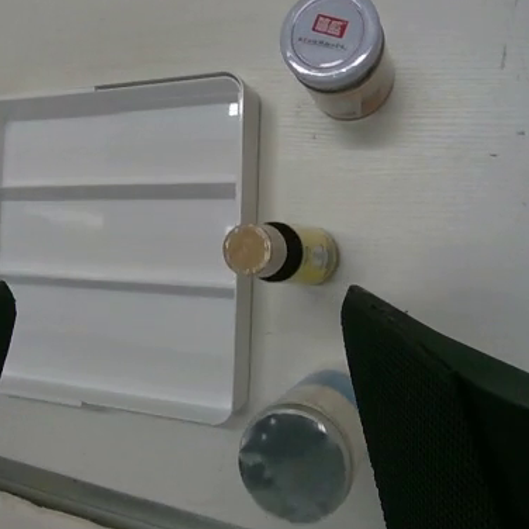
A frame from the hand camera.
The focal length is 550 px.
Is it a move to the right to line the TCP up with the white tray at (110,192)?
no

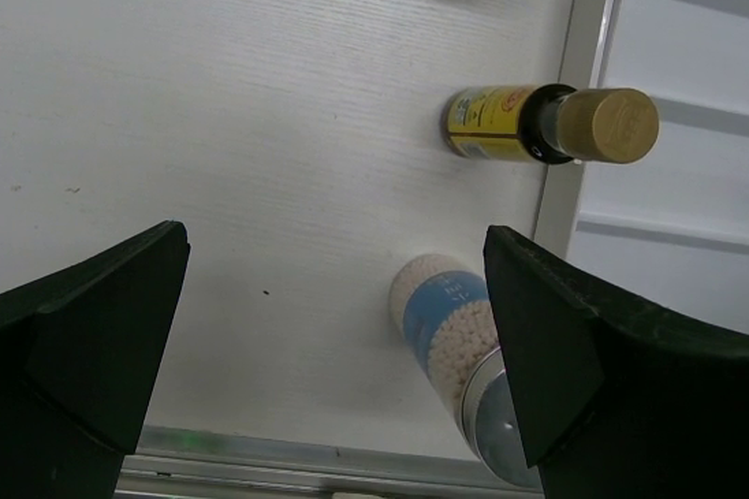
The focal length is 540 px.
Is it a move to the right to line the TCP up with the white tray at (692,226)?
yes

